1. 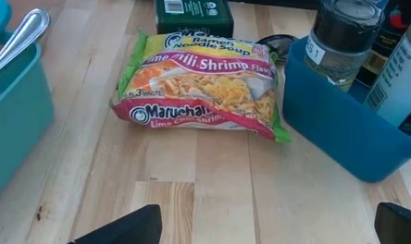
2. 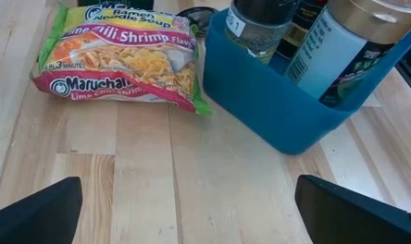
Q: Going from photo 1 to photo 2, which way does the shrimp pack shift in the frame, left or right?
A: left
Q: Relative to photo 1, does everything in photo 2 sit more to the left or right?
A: left
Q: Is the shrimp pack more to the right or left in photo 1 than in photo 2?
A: right
